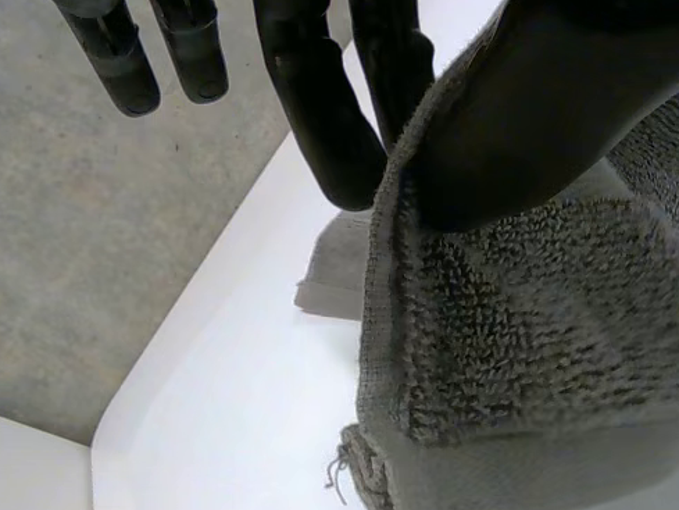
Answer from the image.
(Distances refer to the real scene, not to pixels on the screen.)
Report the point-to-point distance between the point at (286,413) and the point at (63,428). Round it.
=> about 44cm
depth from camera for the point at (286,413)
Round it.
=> about 35cm
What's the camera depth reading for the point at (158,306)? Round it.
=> about 67cm
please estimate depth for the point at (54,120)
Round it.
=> about 59cm
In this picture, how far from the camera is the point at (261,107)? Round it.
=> about 68cm
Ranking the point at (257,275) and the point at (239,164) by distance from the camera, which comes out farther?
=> the point at (239,164)
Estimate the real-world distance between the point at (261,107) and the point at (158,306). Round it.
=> about 27cm
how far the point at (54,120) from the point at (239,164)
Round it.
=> about 20cm
